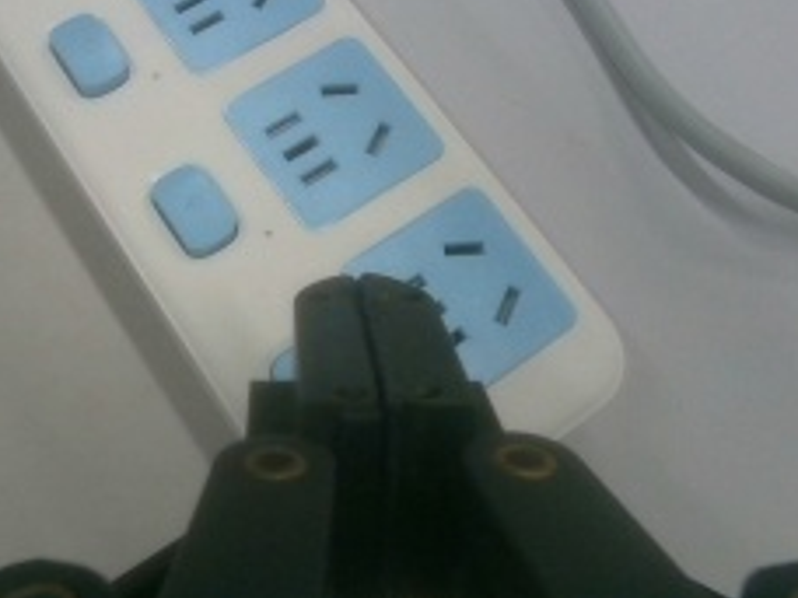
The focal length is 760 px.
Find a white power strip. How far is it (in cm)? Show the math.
Position in the image: (271, 162)
Opposite edges: (138, 273), (400, 63)
Apparent size = √((400 − 138)² + (273 − 63)²) = 336 px
Physical size ≈ 7.0 cm
Distance from the camera = focal length × physical size ÷ apparent size = 760 × 7.0 ÷ 336 = 15.8 cm
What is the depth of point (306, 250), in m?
0.147
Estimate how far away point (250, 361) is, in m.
0.140
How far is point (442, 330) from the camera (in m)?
0.096
